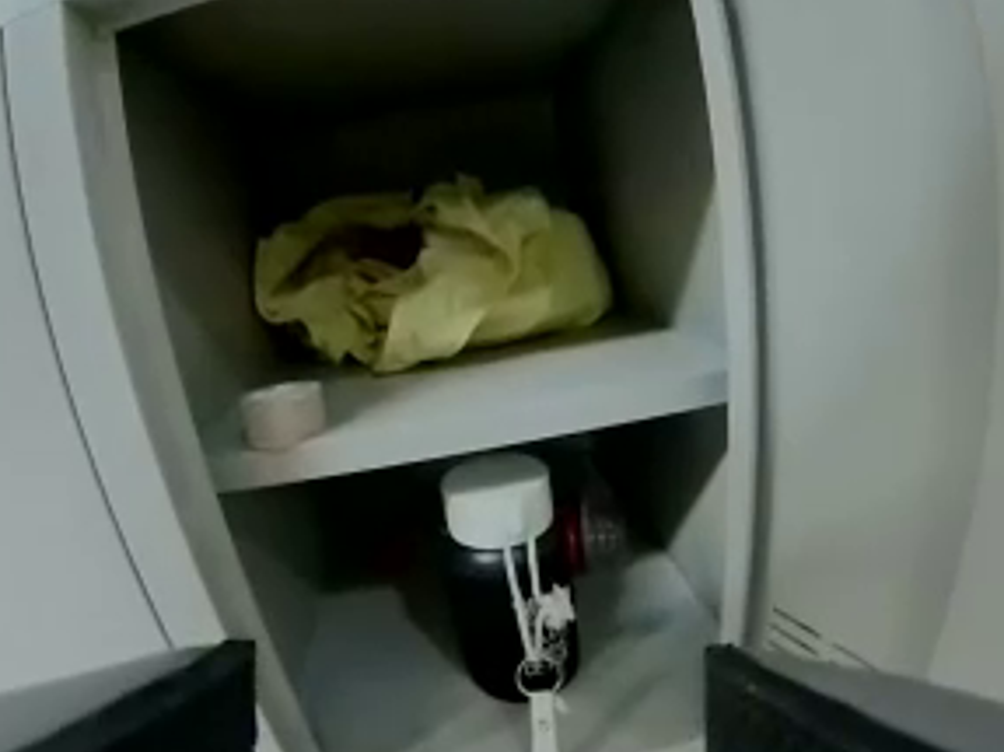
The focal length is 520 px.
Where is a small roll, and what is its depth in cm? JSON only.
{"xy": [281, 414], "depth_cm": 25.2}
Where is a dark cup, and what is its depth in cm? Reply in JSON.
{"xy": [498, 589], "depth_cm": 29.5}
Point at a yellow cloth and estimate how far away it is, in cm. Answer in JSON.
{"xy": [435, 274], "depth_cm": 34.2}
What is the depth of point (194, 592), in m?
0.21
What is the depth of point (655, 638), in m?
0.35
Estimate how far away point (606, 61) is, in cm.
37.0
